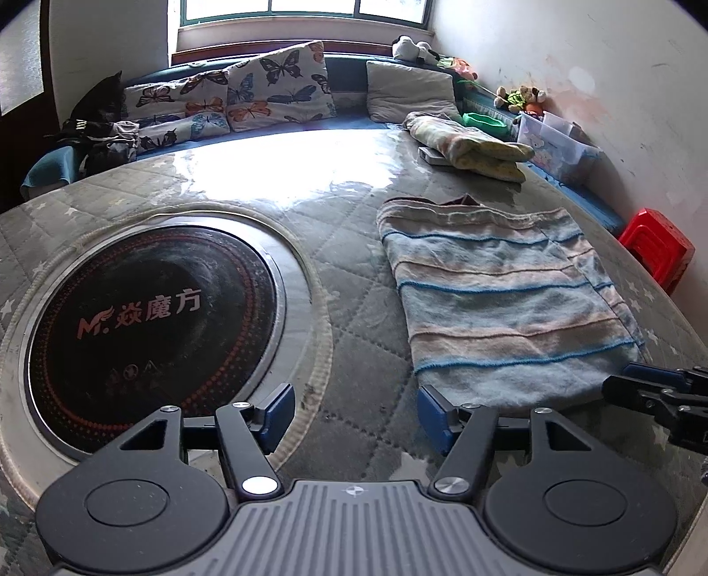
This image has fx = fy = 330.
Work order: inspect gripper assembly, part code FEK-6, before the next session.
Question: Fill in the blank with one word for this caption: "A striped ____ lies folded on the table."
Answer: Towel

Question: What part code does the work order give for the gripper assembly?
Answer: The part code given is FEK-6.

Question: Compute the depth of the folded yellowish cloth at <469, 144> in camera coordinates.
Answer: Somewhere near 0.396 meters.

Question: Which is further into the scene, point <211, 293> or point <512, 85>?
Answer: Point <512, 85> is the farther one.

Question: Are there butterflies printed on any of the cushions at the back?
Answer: Yes, some of the cushions have butterflies on them.

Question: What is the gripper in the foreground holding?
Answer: Nothing

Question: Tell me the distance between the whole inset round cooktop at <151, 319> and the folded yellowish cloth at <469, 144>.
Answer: I'd say 0.433 meters.

